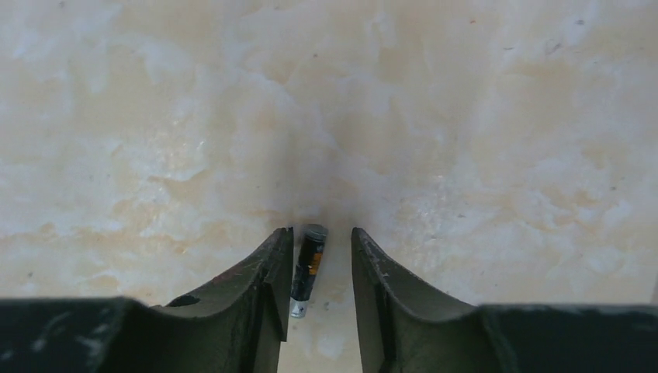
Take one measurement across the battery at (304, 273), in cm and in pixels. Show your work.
Real size ~ 4.6 cm
Endpoints: (294, 317), (317, 225)
Apparent size = sqrt((317 - 294)**2 + (317 - 225)**2) = 95 px
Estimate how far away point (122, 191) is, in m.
0.15
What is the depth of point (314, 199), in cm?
15.0
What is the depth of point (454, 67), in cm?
13.9
